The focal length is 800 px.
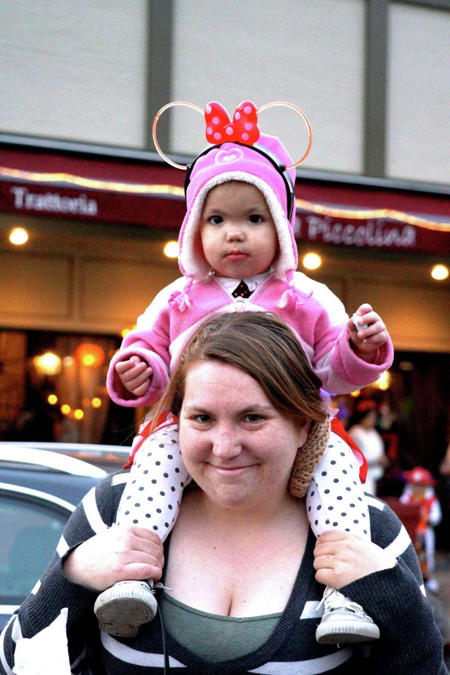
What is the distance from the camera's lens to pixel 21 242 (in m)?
7.90

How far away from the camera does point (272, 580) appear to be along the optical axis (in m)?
1.69

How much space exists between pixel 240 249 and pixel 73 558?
2.81 ft

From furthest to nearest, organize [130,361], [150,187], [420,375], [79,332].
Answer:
[420,375], [79,332], [150,187], [130,361]

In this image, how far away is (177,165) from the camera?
2189 millimetres

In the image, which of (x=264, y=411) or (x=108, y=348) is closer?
(x=264, y=411)

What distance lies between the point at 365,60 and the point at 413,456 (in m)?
5.08

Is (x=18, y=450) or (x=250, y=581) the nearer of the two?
(x=250, y=581)

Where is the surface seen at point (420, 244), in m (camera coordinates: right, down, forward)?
(1.85, -0.88, 7.57)

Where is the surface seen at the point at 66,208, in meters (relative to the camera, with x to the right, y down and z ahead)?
(-1.32, -1.08, 6.68)

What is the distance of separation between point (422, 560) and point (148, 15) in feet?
19.1

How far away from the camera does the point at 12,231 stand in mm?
7578

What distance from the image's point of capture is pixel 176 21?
8.15 meters

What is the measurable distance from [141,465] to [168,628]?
0.37m

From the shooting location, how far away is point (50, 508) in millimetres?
2943

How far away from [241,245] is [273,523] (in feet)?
2.32

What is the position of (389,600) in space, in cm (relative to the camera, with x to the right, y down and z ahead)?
(33, 53, 160)

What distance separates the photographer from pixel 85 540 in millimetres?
1759

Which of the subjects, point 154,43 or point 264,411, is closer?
point 264,411

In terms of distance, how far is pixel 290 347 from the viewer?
176 cm

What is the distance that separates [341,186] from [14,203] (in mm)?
3147

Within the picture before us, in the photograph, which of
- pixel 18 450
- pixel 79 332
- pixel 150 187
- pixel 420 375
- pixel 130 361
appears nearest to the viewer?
pixel 130 361

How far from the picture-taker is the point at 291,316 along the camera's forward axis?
6.72ft
